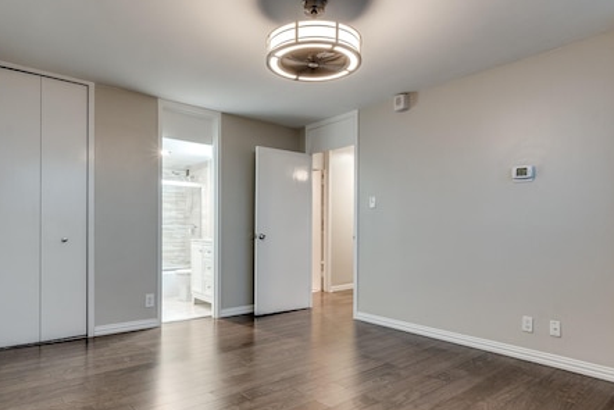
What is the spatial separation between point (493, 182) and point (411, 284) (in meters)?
1.23

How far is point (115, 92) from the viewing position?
386cm

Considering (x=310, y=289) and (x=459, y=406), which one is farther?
(x=310, y=289)

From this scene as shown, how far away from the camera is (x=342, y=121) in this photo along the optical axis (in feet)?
16.0

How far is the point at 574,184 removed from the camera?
2931 millimetres

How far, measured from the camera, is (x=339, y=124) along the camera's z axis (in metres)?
4.91

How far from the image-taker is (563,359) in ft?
9.56

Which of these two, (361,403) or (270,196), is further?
(270,196)

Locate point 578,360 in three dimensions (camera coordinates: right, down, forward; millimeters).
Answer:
(1956, 1129, 2840)

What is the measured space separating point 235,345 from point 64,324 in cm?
159

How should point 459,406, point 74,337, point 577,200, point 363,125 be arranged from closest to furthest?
1. point 459,406
2. point 577,200
3. point 74,337
4. point 363,125

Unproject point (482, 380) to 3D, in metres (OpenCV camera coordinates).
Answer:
(1.21, 1.21, 2.68)

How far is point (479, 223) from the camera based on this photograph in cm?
345

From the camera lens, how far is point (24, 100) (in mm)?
3383

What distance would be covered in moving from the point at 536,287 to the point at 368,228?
5.73 ft

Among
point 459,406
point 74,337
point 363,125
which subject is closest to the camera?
point 459,406

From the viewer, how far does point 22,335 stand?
3248 mm

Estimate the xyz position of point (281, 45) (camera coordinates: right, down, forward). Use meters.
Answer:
(-0.15, -0.88, 2.27)

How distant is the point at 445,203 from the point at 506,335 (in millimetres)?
1237

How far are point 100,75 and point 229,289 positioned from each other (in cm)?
257

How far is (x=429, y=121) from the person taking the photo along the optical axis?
153 inches

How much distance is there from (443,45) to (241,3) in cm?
150

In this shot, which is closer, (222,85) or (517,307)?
(517,307)
